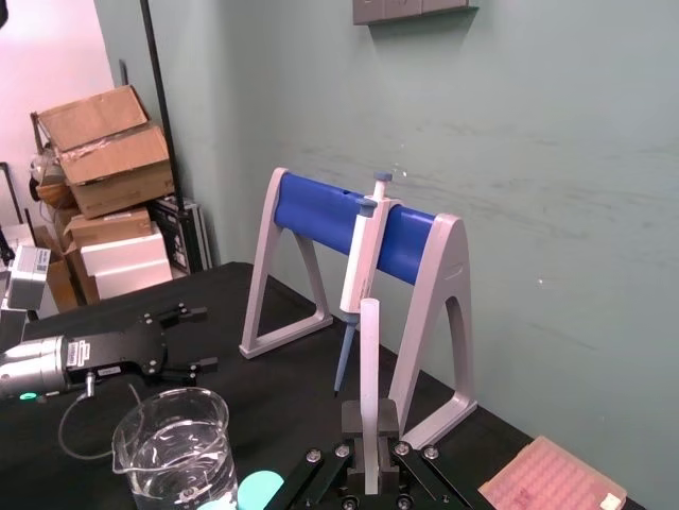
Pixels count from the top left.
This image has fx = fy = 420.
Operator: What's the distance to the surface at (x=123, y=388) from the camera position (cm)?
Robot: approx. 57 centimeters
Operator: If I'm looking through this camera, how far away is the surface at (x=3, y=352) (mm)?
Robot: approx. 381 millimeters
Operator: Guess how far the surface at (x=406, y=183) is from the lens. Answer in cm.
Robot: approx. 87 centimeters
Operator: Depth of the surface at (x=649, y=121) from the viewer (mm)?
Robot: approx. 533 millimeters
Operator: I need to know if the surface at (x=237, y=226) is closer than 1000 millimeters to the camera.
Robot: no
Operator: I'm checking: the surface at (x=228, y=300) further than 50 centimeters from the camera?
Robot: yes
